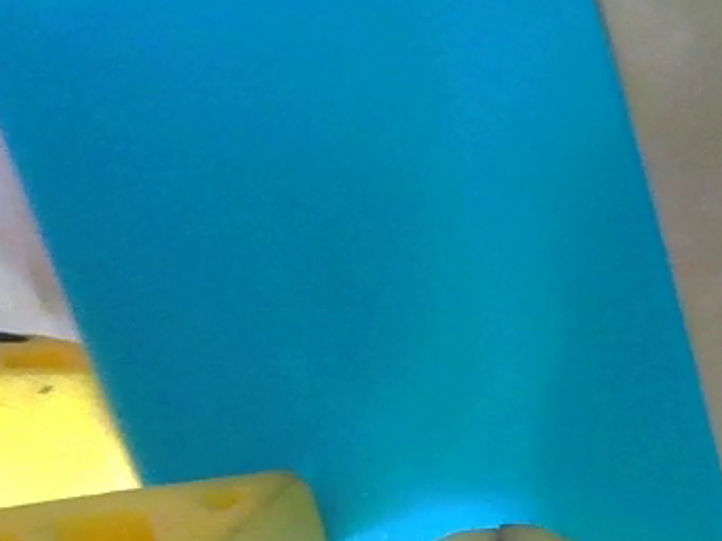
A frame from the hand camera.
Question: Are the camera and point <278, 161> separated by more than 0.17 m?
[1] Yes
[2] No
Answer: 2

